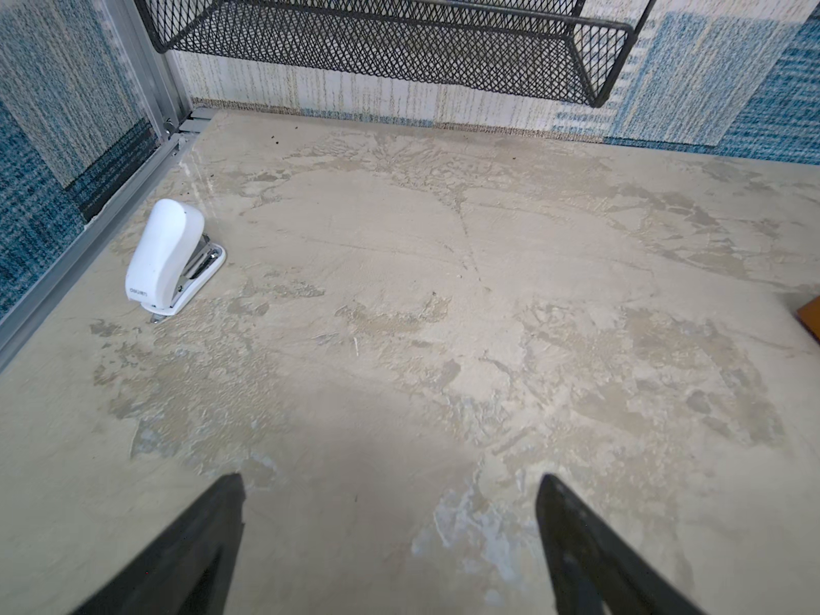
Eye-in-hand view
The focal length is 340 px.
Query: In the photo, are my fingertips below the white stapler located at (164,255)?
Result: Yes.
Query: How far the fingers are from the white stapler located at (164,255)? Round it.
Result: About 7 inches.
